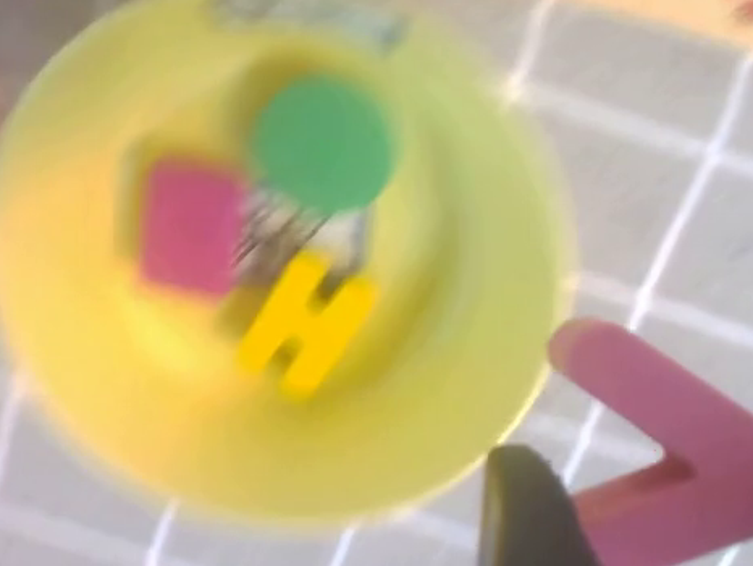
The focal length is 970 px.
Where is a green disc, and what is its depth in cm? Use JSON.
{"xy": [322, 135], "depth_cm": 22.6}
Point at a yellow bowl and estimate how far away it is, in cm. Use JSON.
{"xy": [128, 361], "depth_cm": 24.3}
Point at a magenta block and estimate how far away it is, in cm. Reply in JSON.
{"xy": [193, 198], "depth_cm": 23.3}
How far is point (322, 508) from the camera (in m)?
0.220
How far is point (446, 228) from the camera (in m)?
0.238
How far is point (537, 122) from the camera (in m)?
0.235
